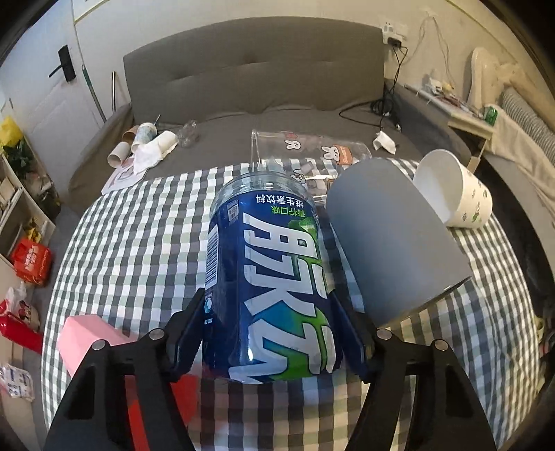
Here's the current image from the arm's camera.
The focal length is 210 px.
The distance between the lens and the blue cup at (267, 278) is 8.4 centimetres.
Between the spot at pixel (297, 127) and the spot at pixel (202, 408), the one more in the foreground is the spot at pixel (202, 408).
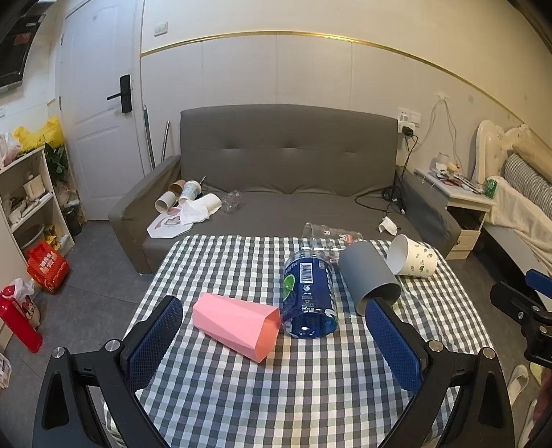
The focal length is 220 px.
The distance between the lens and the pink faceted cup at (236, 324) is 21.8 centimetres.
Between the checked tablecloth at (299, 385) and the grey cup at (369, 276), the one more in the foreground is the checked tablecloth.
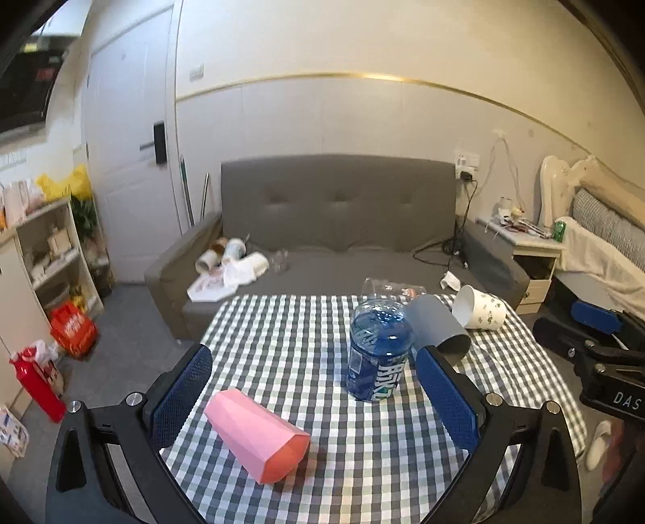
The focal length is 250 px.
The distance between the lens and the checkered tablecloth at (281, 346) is 35.5 centimetres.
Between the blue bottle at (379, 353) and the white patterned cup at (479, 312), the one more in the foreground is the blue bottle.
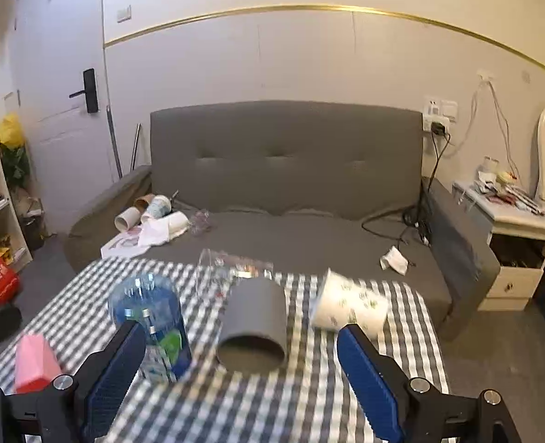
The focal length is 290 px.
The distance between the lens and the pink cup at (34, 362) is 18.9 centimetres.
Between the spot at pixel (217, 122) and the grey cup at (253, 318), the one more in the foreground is the grey cup at (253, 318).
